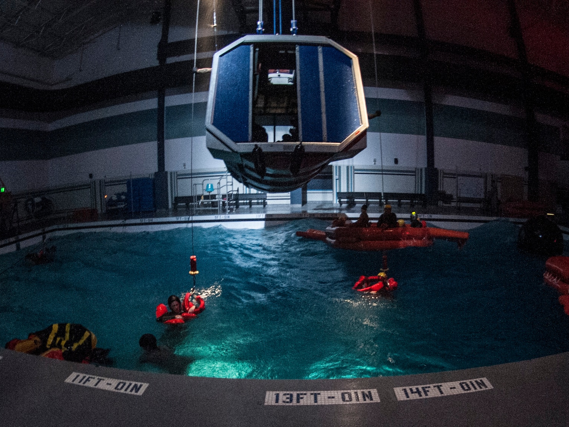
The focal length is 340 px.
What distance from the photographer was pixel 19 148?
37.6ft

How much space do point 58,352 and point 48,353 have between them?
79mm

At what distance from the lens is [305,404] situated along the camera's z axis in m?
1.87

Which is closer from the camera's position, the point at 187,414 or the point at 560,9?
the point at 187,414

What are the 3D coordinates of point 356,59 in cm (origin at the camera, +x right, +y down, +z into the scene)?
(107, -225, 488)

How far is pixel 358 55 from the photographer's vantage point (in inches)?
405

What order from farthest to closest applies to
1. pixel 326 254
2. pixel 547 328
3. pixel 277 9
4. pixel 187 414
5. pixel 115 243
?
pixel 277 9
pixel 115 243
pixel 326 254
pixel 547 328
pixel 187 414

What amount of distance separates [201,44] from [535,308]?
12152 millimetres

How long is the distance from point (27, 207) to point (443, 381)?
1241 cm

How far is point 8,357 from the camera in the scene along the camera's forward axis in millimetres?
2512

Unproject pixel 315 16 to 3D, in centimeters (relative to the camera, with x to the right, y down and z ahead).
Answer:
(106, -663, 1136)

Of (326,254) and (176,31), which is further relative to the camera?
(176,31)

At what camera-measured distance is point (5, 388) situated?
7.18 feet

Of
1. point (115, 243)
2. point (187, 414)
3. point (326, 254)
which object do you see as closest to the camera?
point (187, 414)

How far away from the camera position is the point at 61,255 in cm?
835

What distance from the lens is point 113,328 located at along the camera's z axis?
492 centimetres

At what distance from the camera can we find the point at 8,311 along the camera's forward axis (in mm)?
5539

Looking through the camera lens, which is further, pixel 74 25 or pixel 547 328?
pixel 74 25

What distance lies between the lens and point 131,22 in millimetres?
12083

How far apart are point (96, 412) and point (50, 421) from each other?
225mm

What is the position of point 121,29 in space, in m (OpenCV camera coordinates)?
(-5.72, -6.53, 12.21)

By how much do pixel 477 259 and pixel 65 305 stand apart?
766 centimetres

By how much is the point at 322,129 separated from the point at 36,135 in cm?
1241
